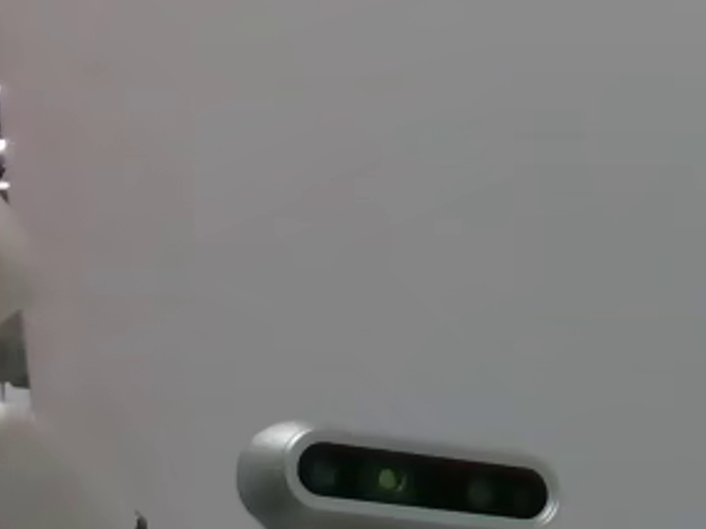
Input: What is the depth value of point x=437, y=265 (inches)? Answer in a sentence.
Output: That's 33.5 inches.
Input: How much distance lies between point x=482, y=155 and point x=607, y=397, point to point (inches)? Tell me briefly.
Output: roughly 6.1 inches
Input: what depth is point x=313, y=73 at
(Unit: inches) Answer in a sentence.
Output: Its depth is about 33.9 inches.
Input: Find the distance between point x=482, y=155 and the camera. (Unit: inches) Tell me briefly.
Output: Estimated at 33.8 inches.
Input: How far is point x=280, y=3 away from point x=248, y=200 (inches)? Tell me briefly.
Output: 4.4 inches or so.
